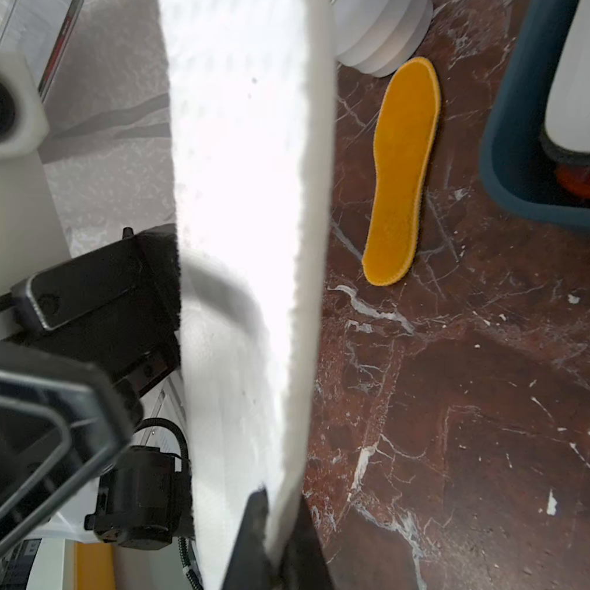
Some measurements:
Okay, the fuzzy yellow insole @ (411, 100) versus the marble @ (579, 433): which one's closer to the camera? The marble.
what length is the fuzzy yellow insole @ (411, 100) About 236 millimetres.
